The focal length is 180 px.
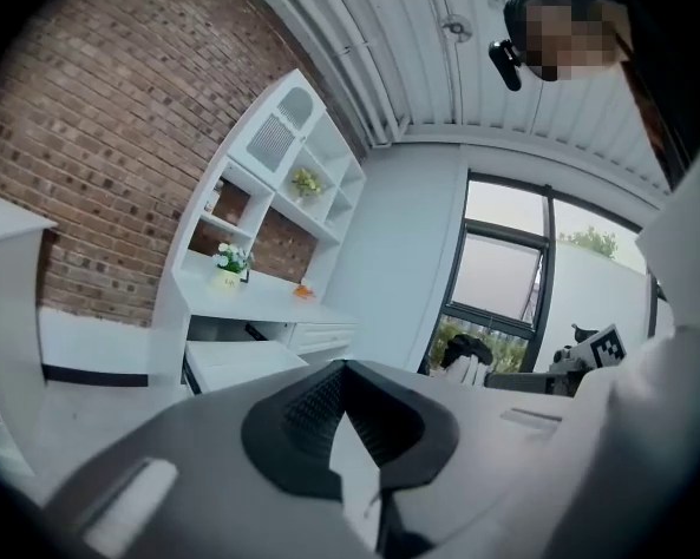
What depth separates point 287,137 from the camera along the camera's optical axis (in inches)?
28.38

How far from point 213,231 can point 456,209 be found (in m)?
1.837

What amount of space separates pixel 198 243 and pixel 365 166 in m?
1.859

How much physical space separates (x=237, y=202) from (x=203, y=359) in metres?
0.913

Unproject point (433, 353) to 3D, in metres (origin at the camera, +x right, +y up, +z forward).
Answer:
(0.752, -0.665, 1.463)

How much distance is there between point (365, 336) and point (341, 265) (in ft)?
2.194

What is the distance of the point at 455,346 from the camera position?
127.8 centimetres

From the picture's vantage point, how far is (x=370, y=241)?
63.27 inches

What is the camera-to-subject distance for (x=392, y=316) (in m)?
1.395

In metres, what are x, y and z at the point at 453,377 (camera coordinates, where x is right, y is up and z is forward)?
(0.793, -0.755, 1.163)

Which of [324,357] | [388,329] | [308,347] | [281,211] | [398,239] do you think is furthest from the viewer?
[398,239]

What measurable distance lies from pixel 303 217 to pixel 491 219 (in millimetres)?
1735

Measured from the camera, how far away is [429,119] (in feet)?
4.917

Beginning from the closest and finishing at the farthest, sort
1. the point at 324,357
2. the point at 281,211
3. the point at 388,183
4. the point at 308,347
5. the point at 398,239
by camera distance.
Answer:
1. the point at 308,347
2. the point at 281,211
3. the point at 324,357
4. the point at 398,239
5. the point at 388,183

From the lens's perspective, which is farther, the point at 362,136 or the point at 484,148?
the point at 362,136

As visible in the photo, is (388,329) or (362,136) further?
(362,136)

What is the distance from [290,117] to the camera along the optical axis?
688 mm

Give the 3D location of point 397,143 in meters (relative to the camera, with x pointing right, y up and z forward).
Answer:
(0.583, 1.644, 1.799)

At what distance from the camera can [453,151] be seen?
150.3cm

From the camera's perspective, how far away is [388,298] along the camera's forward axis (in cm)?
143.4

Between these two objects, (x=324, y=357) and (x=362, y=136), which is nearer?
(x=324, y=357)

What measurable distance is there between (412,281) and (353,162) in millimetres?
1080

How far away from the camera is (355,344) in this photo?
144.2 cm
